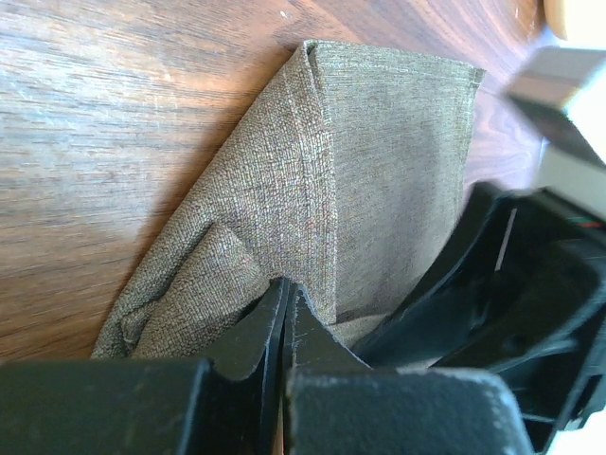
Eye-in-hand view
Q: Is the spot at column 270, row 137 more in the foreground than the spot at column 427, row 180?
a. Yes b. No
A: a
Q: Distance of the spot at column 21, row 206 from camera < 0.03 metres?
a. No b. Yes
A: a
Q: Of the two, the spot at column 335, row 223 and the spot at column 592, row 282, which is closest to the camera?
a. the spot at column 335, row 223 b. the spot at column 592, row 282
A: b
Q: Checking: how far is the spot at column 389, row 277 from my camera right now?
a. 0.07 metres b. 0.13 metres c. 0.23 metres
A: c
